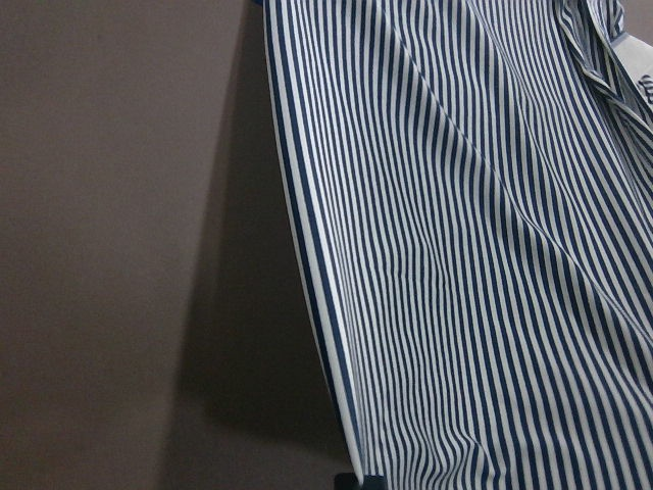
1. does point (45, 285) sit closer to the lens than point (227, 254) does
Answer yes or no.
Yes.
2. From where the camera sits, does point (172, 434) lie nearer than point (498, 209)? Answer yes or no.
Yes.
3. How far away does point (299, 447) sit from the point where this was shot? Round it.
Roughly 25 cm from the viewpoint.
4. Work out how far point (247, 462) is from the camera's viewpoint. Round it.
I'd estimate 23 cm.
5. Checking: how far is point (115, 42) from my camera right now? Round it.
That's 25 cm.
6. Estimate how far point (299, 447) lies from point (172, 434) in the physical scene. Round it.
About 6 cm.
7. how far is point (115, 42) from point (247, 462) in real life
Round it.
Around 23 cm.
